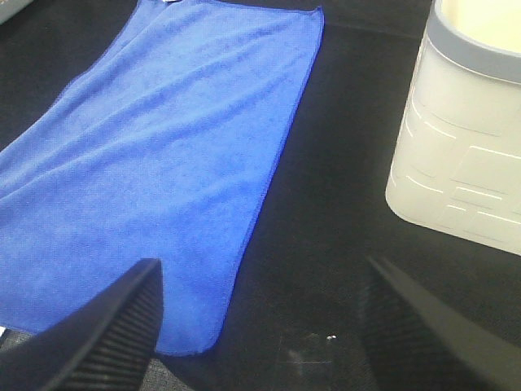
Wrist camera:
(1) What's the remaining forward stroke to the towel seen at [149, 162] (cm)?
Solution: 33.6
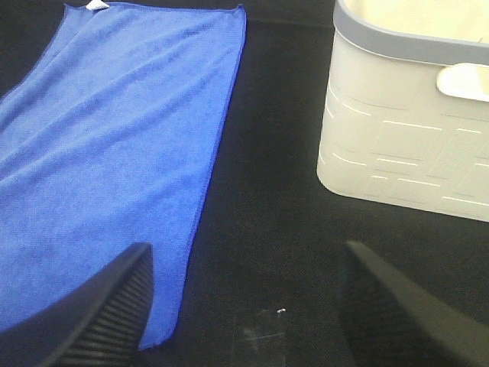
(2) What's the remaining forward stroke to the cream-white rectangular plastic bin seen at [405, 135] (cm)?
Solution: 21.6
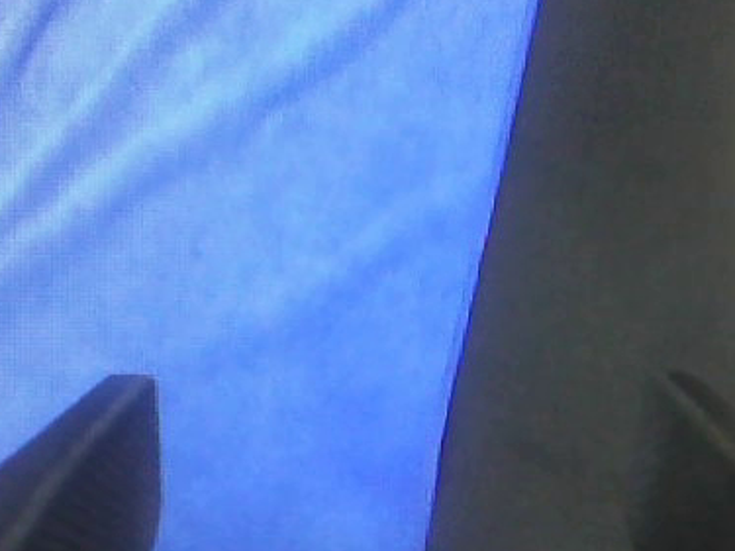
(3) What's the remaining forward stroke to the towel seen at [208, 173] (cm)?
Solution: 37.0
